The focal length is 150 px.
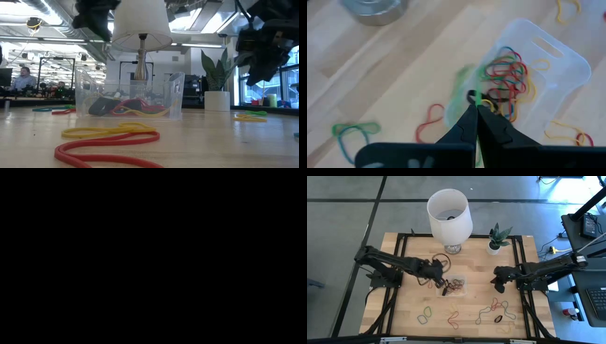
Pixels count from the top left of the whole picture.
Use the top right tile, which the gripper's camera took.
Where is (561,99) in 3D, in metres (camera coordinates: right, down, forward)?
(0.204, 0.026, 0.295)

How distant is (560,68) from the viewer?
1.002ft

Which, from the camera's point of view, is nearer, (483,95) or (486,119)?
(486,119)

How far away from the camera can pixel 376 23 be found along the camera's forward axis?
292mm

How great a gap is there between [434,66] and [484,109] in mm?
209

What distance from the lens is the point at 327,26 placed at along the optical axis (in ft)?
0.96

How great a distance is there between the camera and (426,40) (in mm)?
299

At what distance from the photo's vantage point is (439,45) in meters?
0.30

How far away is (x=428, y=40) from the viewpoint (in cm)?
29.9

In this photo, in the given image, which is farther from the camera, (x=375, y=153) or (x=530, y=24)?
(x=530, y=24)

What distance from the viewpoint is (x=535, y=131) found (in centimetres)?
28.2

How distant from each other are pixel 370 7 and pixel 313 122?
226 mm

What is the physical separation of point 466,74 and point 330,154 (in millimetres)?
275

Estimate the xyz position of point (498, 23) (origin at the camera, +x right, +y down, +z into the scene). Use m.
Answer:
(0.085, -0.129, 0.314)

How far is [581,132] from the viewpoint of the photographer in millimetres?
286

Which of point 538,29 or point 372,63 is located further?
point 538,29

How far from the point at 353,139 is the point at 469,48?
0.27 meters

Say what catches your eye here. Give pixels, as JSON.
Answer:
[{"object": "thin green rubber band", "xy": [478, 91]}, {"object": "small clear plastic bin", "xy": [568, 57]}]
